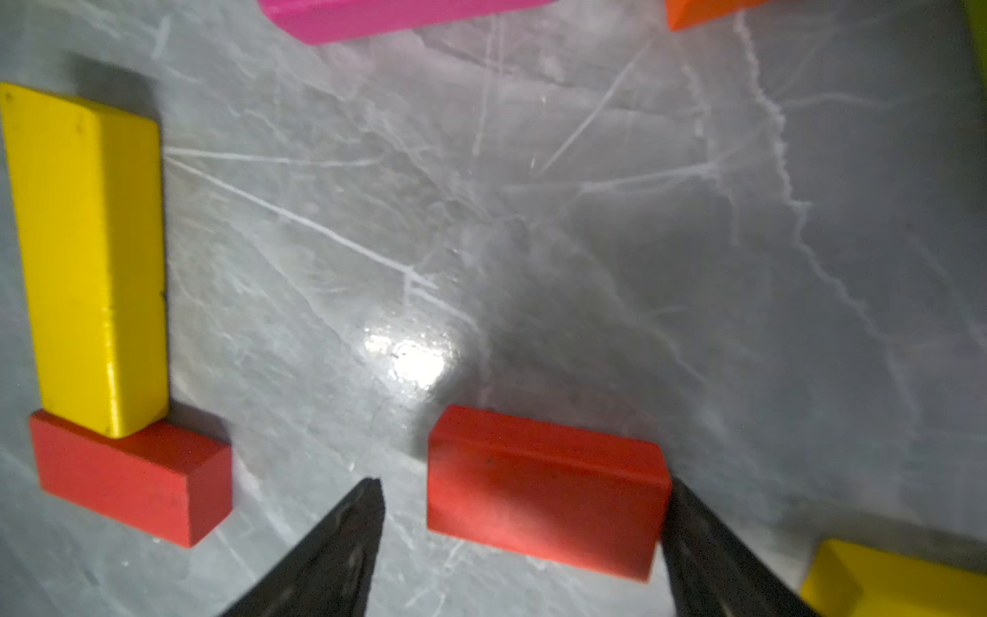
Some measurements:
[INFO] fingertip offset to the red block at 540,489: 1 cm right; 1 cm up; 0 cm back
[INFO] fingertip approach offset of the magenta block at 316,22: 3 cm
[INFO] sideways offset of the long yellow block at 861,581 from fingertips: 8 cm right
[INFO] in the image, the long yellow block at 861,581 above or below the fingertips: below
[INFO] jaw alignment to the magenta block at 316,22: 4 cm left; 11 cm up
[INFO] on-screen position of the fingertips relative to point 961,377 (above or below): below
